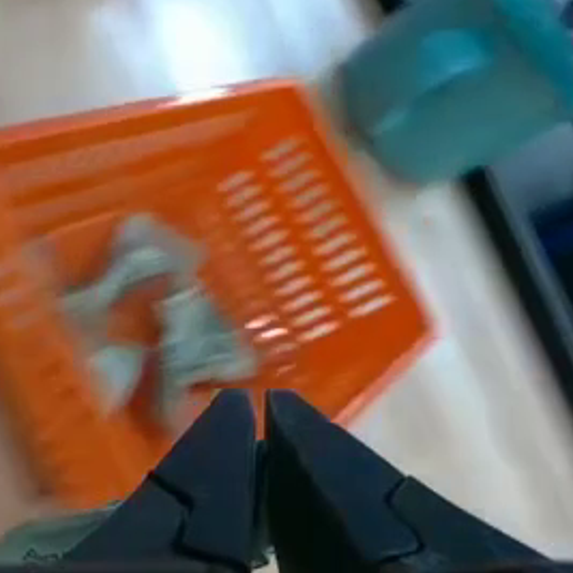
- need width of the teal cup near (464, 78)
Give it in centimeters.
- About 9.5 centimeters across.
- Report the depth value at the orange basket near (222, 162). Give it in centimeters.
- About 27.9 centimeters from the camera.
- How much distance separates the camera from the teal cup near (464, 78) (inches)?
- Roughly 13.4 inches.
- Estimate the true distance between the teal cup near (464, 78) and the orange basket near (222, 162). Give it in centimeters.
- I'd say 14.5 centimeters.
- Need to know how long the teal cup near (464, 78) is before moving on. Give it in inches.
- It comes to about 5.4 inches.
